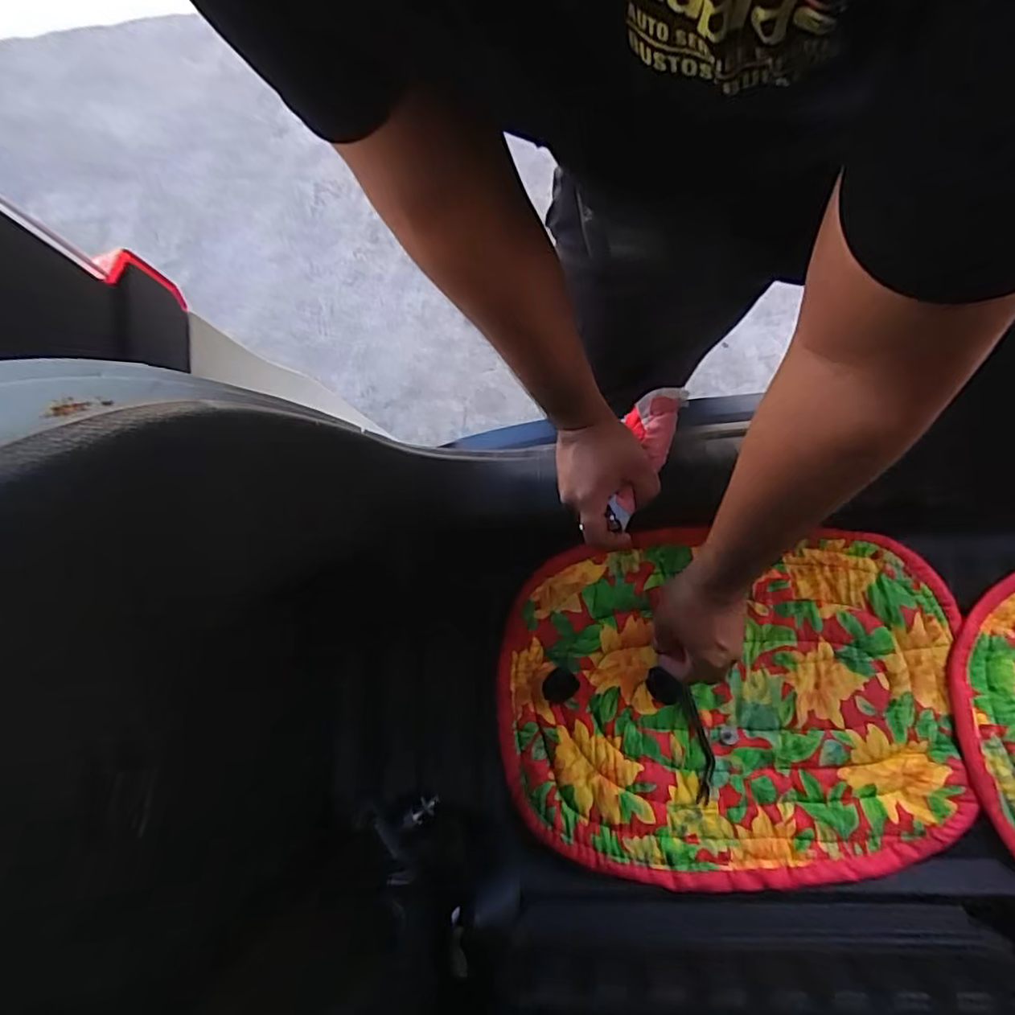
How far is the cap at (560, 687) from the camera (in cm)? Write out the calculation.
Edges: (541, 685), (579, 685)
Physical span ≈ 4.1 cm
Apparent span = 579 - 541 = 38 px
Focal length ≈ 580 px
Distance = focal length · physical span / apparent span = 580 · 4.1 / 38 = 62.6 cm
